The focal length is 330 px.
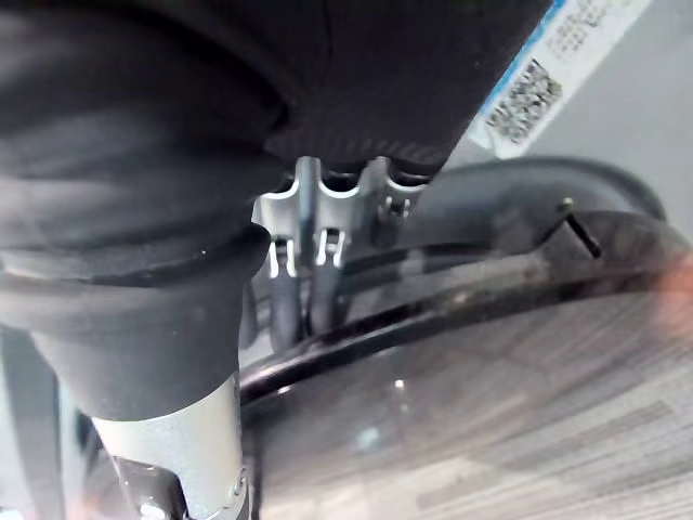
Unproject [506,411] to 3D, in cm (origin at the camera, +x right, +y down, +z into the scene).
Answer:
(6.2, 5.0, 11.9)

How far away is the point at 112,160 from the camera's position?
0.145 feet

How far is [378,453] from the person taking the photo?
153 mm

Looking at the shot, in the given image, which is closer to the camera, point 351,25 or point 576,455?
point 351,25

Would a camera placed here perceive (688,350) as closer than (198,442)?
No

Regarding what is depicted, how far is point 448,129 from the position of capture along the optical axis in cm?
7.5

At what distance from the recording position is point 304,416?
0.108 metres

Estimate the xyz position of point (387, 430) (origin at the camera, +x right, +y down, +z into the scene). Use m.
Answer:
(0.022, 0.068, 0.142)

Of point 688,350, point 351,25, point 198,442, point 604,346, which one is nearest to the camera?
point 351,25

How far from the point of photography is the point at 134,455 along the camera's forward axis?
6.3 centimetres

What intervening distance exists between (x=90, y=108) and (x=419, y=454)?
16.0 cm

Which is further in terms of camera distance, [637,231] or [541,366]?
[637,231]

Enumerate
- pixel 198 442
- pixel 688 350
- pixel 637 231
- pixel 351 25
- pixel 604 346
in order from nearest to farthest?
pixel 351 25 → pixel 198 442 → pixel 688 350 → pixel 604 346 → pixel 637 231

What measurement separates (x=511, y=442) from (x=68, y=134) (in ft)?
0.506

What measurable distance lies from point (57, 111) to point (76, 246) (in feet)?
0.053

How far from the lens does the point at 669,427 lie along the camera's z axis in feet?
0.307

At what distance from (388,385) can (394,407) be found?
0.056 feet

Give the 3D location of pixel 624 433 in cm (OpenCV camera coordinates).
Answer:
(9.8, 5.4, 11.0)

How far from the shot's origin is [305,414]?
10.7 cm

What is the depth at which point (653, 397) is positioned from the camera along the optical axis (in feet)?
0.334

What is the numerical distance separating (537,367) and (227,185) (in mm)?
115

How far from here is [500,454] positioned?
128mm
